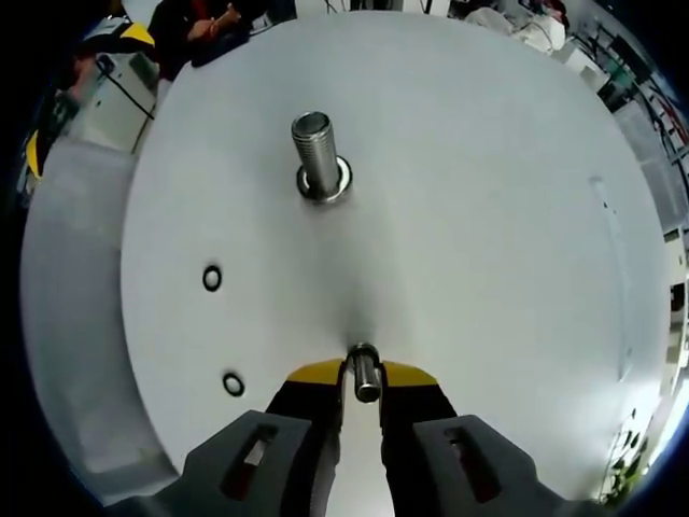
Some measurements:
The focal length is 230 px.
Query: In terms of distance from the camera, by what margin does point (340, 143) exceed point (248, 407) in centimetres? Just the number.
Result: 3.2
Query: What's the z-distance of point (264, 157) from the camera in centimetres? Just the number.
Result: 15.6
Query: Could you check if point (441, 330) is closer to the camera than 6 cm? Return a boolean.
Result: false
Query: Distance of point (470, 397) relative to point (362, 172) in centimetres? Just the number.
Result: 17.6
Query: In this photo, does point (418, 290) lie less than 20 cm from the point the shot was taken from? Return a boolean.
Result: true
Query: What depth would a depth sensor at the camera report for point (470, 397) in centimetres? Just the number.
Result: 12.3
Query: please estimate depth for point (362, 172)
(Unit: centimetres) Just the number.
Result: 15.1
